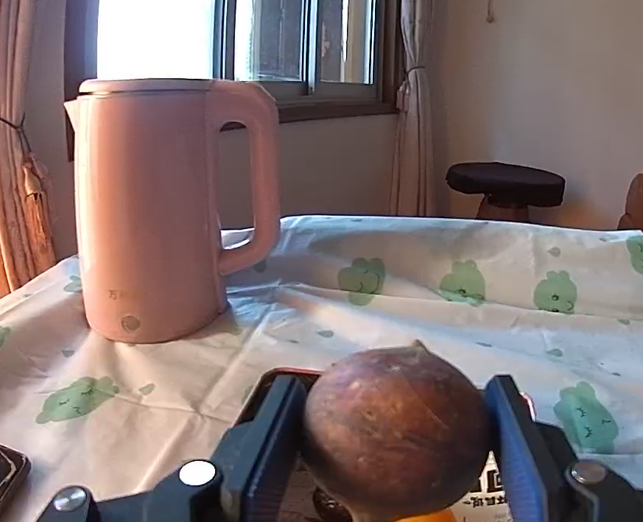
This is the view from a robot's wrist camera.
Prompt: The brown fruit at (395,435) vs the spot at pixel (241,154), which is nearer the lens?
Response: The brown fruit at (395,435).

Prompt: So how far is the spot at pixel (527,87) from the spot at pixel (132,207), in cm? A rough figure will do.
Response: Approximately 244 centimeters.

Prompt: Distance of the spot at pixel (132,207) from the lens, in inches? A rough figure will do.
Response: Approximately 13 inches.

